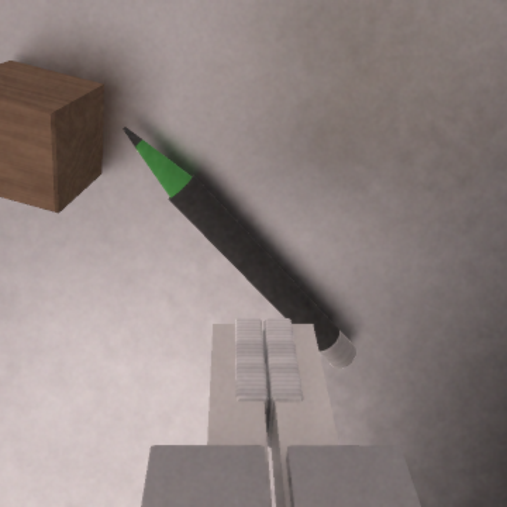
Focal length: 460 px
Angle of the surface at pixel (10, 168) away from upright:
90°
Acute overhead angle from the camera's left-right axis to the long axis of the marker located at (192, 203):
48°
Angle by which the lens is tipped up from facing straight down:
34°
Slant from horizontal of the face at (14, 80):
90°
